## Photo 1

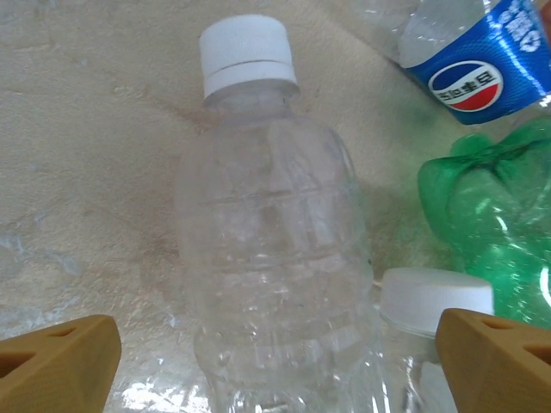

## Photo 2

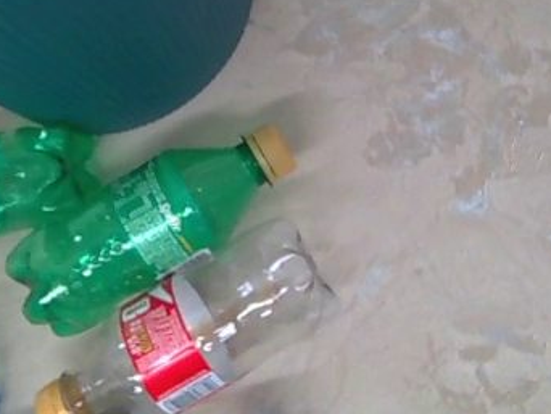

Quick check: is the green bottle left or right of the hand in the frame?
left
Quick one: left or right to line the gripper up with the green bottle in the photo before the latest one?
right
